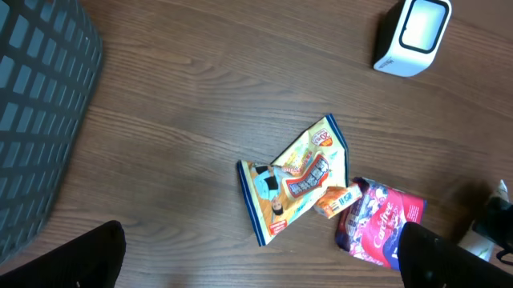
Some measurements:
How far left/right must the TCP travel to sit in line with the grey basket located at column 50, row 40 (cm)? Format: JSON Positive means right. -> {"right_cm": -21.9}
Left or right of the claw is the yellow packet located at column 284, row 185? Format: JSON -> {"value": "right"}
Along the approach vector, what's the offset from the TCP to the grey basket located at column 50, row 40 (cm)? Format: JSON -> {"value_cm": 22.2}
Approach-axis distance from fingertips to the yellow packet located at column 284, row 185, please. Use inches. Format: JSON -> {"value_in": 10.9}
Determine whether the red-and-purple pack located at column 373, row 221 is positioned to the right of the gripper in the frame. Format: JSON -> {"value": true}
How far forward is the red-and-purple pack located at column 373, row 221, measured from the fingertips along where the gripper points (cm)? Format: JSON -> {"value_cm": 26.5}
